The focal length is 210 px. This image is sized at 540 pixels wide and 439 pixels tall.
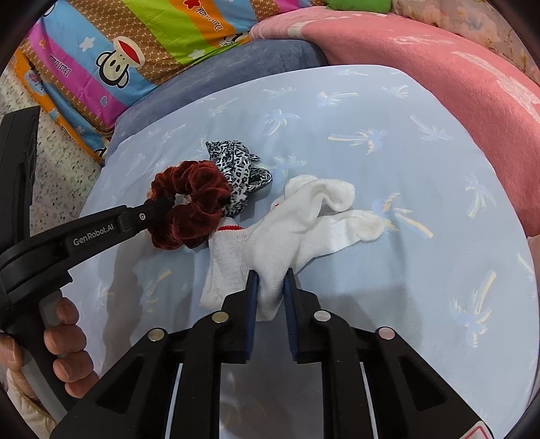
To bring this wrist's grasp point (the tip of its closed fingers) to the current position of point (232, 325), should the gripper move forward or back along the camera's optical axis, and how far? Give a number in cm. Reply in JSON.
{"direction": "back", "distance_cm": 5.3}

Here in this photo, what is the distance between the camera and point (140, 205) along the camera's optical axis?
132 mm

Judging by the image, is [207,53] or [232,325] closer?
[232,325]

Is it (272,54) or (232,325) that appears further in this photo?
(272,54)

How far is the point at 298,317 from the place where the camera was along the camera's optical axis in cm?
7.9

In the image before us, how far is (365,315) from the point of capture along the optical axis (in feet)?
0.342

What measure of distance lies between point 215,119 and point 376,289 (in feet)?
0.918

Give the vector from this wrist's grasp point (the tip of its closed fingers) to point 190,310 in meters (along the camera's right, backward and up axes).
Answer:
(-0.061, -0.008, -0.024)

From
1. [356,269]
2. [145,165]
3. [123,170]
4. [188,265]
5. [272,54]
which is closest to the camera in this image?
[356,269]

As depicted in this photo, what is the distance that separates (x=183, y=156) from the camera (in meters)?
0.237

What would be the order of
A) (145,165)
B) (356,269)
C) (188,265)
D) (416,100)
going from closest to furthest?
(356,269)
(188,265)
(416,100)
(145,165)

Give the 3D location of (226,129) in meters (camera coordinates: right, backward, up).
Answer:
(-0.055, -0.235, 0.120)

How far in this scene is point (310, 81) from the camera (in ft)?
0.818

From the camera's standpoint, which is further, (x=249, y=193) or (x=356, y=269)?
(x=249, y=193)

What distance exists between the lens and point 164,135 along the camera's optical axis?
0.301 m

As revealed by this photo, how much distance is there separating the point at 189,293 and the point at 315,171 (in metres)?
0.139

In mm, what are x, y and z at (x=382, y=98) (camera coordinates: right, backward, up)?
(136, -193, 158)

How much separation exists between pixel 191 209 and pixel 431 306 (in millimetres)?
174

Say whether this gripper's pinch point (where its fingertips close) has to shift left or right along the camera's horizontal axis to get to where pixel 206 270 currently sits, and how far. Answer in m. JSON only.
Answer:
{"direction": "left", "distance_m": 0.049}

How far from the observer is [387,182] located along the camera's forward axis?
14.1 centimetres

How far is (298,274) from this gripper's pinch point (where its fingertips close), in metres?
0.017

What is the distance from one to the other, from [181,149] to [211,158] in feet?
0.260

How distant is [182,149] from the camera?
0.809ft

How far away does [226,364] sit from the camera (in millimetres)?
110

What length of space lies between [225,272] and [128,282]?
12.2 centimetres

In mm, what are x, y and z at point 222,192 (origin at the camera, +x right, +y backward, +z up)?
(-35, -146, 25)

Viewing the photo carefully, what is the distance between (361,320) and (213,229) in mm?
116
